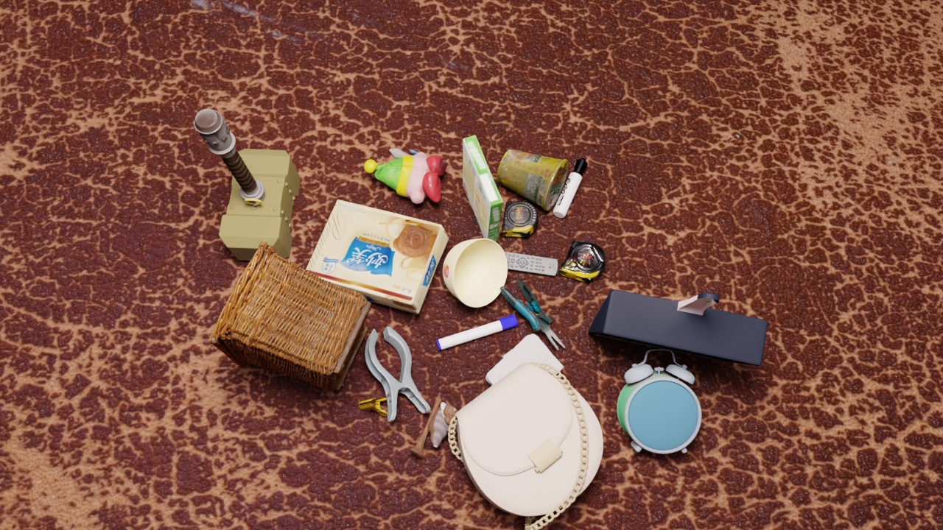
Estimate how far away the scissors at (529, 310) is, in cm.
116.5
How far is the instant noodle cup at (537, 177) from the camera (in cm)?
123.0
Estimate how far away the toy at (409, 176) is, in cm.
123.0
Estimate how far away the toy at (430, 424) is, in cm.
109.5
